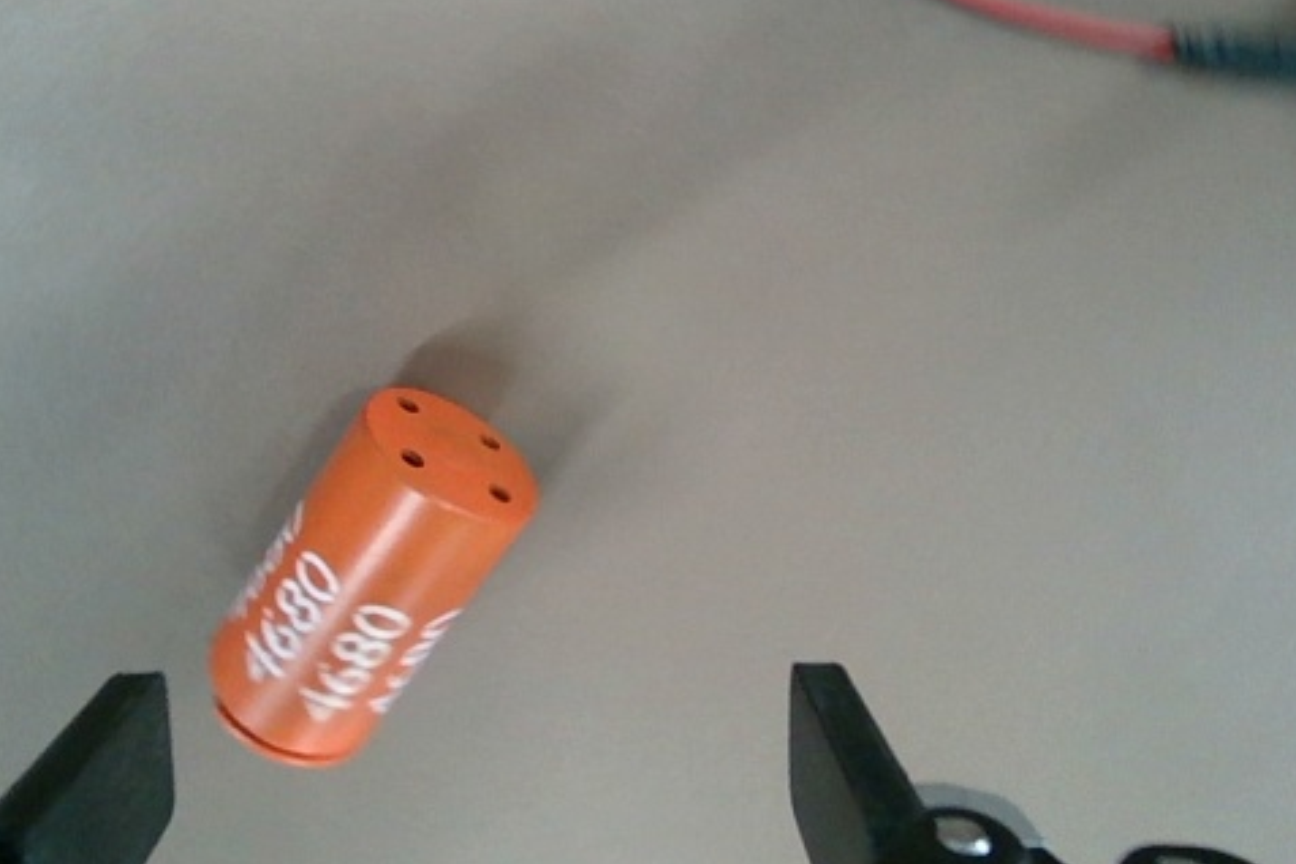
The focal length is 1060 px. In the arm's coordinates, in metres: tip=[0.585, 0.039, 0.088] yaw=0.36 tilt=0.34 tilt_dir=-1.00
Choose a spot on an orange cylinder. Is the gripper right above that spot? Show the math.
Orange cylinder: pixel (419, 501)
Spot straight below the gripper: (476, 386)
Gap right in the image ≈ -0.013 m
Gap up in the image ≈ -0.004 m
Image right, in the arm's axes = (cos(yaw), sin(yaw)) = (cos(0.36), sin(0.36)) = (0.936, 0.352)
Image up, in the arm's axes = (-sin(yaw), cos(yaw)) = (-0.352, 0.936)
Move = gap right · image right + gap up · image up = -0.013 · (0.936, 0.352) + (-0.004) · (-0.352, 0.936) = (-0.011, -0.008) m
Goal = tip + move = (0.585, 0.039) + (-0.011, -0.008) = (0.574, 0.031) m
Distance to move = √((-0.011)² + (-0.008)²) = 0.014 m
Lined up (within 0.02 m)? 0.014 < 0.02, so yes
